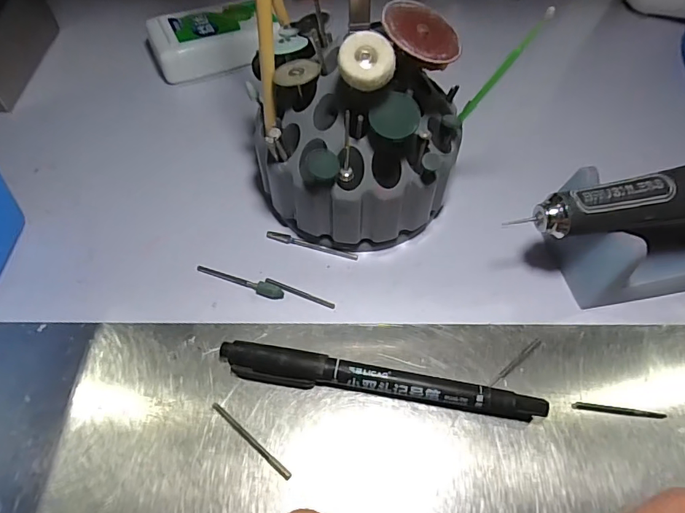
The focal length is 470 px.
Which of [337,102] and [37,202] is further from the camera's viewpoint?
[37,202]

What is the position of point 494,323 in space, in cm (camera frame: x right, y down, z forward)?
(7.3, 3.2, 22.3)

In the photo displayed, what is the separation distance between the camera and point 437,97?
0.742 ft

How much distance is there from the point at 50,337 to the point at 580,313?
249mm

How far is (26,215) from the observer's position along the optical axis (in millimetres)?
255

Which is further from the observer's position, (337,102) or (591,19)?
(591,19)

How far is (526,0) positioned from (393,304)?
1.088 ft

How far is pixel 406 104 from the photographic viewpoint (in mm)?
195

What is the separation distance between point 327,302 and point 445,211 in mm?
87

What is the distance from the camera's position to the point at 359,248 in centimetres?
24.4

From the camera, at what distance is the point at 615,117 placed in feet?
1.04

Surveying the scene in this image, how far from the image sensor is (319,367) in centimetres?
19.6

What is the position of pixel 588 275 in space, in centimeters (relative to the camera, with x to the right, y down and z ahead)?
(11.8, 0.9, 22.3)

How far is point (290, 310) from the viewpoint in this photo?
226 millimetres

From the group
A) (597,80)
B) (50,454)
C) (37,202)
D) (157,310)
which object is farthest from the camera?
(597,80)

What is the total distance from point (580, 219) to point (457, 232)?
0.07m

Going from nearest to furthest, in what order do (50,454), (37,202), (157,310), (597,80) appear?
(50,454), (157,310), (37,202), (597,80)

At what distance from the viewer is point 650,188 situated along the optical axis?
0.20m

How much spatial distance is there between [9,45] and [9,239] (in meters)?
0.15

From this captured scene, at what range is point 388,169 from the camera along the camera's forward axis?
0.21 metres

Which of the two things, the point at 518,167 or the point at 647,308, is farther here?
the point at 518,167

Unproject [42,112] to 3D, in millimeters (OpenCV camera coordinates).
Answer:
(-195, -94, 308)

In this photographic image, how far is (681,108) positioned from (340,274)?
0.27 meters
